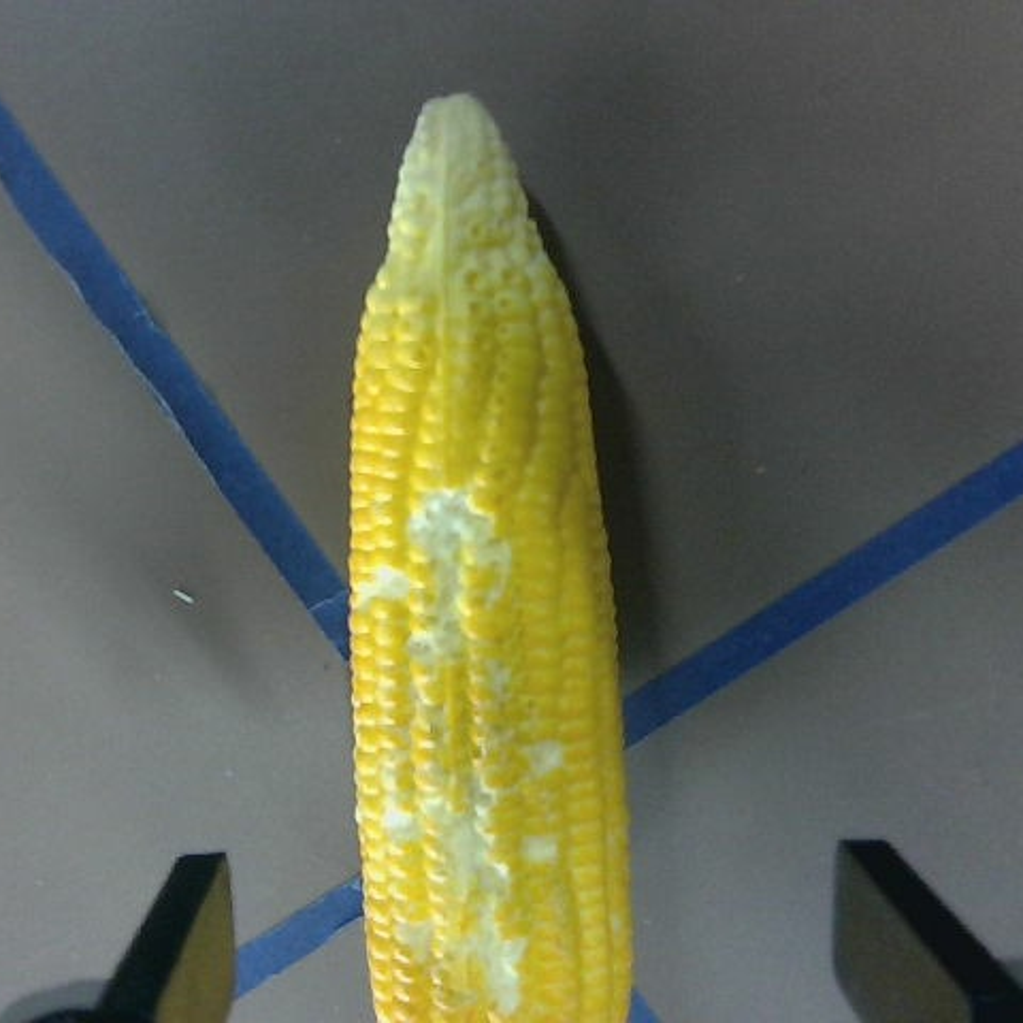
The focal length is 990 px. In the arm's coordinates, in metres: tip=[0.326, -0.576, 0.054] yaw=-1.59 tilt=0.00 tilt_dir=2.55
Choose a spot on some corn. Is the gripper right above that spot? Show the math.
Corn: pixel (489, 734)
Going straight down, the gripper lands at: (523, 851)
Gap right in the image ≈ -0.005 m
Gap up in the image ≈ 0.020 m
Image right, in the arm's axes = (cos(yaw), sin(yaw)) = (cos(-1.59), sin(-1.59)) = (-0.019, -1.000)
Image up, in the arm's axes = (-sin(yaw), cos(yaw)) = (1.000, -0.019)
Move = gap right × image right + gap up × image up = -0.005 × (-0.019, -1.000) + 0.020 × (1.000, -0.019) = (0.020, 0.005) m
New position = tip + move = (0.326, -0.576) + (0.020, 0.005) = (0.346, -0.571) m
Distance to move = √(0.020² + 0.005²) = 0.021 m
Lined up (within 0.02 m)? 0.021 ≥ 0.02, so no
